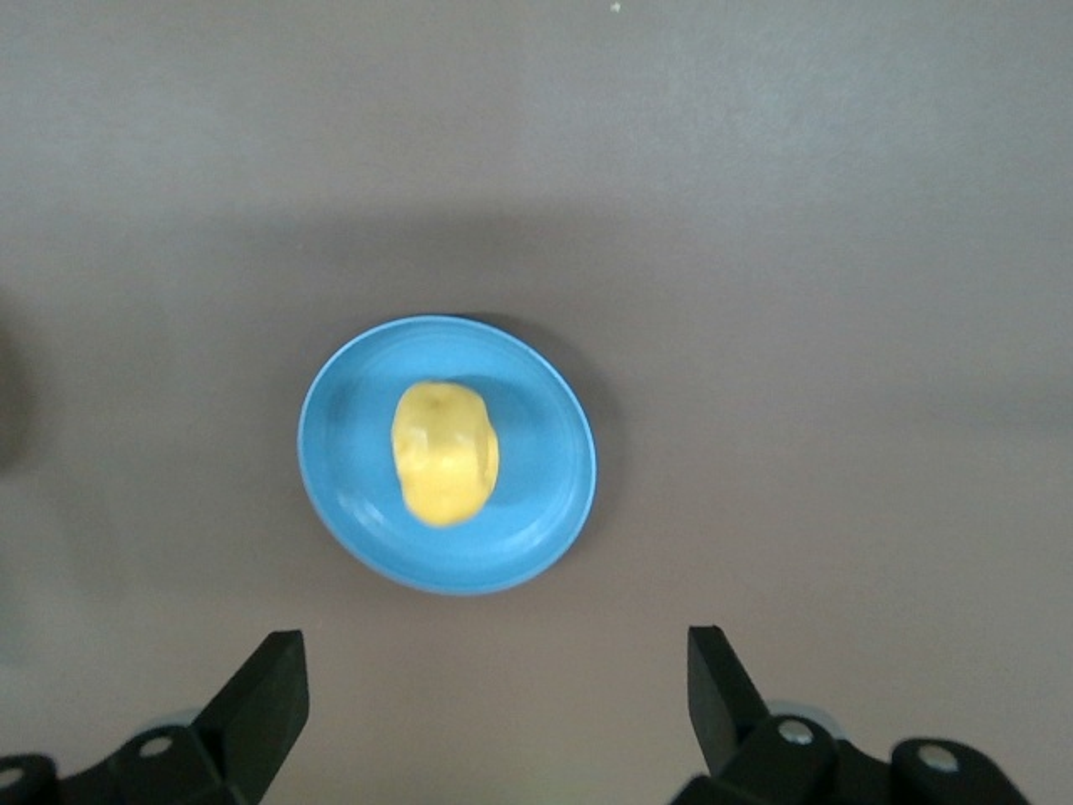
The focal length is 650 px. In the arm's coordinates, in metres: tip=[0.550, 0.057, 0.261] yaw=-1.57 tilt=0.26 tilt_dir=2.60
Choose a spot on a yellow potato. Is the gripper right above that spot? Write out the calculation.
Yellow potato: at (445, 455)
Going straight down, the gripper lands at: (575, 361)
Gap right in the image ≈ -0.075 m
Gap up in the image ≈ -0.047 m
Image right, in the arm's axes = (cos(yaw), sin(yaw)) = (cos(-1.57), sin(-1.57)) = (0.001, -1.000)
Image up, in the arm's axes = (-sin(yaw), cos(yaw)) = (1.000, 0.001)
Move = gap right · image right + gap up · image up = -0.075 · (0.001, -1.000) + (-0.047) · (1.000, 0.001) = (-0.047, 0.075) m
Target = tip + move = (0.550, 0.057) + (-0.047, 0.075) = (0.503, 0.132) m
Length of the move = √((-0.047)² + 0.075²) = 0.089 m
Lined up (within 0.02 m)? 0.089 ≥ 0.02, so no
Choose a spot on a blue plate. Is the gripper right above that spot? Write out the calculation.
Blue plate: at (545, 487)
Going straight down, the gripper lands at: (575, 361)
Gap right in the image ≈ -0.019 m
Gap up in the image ≈ -0.086 m
Image right, in the arm's axes = (cos(yaw), sin(yaw)) = (cos(-1.57), sin(-1.57)) = (0.001, -1.000)
Image up, in the arm's axes = (-sin(yaw), cos(yaw)) = (1.000, 0.001)
Move = gap right · image right + gap up · image up = -0.019 · (0.001, -1.000) + (-0.086) · (1.000, 0.001) = (-0.086, 0.019) m
Target = tip + move = (0.550, 0.057) + (-0.086, 0.019) = (0.464, 0.076) m
Length of the move = √((-0.086)² + 0.019²) = 0.088 m
Lined up (within 0.02 m)? 0.088 ≥ 0.02, so no
